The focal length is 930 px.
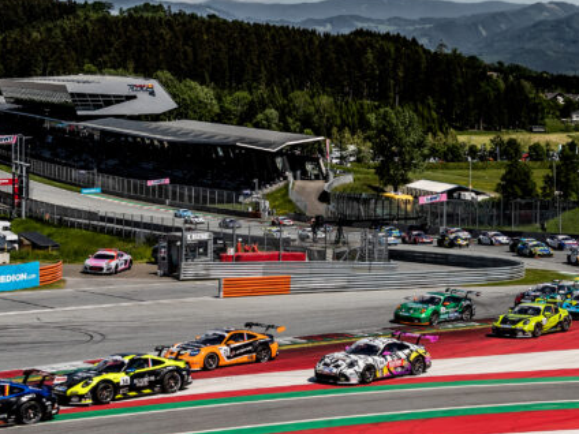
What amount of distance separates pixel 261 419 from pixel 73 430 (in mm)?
4593

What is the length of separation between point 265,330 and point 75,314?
8.96 m

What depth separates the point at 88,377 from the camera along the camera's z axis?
24925 millimetres

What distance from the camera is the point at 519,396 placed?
26.4 m

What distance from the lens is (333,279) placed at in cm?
4891

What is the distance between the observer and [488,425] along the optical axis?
925 inches

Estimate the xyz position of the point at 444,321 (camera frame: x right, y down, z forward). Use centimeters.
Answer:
(643, 433, 3909)

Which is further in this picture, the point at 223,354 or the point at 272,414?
the point at 223,354

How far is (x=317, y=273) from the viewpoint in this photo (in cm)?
4941

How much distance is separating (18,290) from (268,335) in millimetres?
18862

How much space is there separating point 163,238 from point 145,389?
28.8 meters

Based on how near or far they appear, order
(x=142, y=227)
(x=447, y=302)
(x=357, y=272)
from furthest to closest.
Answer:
(x=142, y=227), (x=357, y=272), (x=447, y=302)

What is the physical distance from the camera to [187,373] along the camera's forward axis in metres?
26.7

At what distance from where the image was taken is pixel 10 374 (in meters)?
28.3

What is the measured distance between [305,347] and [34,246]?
115ft

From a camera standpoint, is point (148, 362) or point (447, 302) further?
point (447, 302)

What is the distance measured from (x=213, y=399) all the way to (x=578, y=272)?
38972 millimetres

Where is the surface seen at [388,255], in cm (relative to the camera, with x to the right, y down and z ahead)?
(624, 245, 5916)

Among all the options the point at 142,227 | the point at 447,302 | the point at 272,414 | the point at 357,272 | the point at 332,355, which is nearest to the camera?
the point at 272,414

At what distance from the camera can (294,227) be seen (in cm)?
7978

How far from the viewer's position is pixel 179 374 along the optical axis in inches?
1042

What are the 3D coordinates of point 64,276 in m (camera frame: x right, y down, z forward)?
(-12.45, 3.29, 51.62)

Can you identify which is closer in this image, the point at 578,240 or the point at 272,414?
the point at 272,414
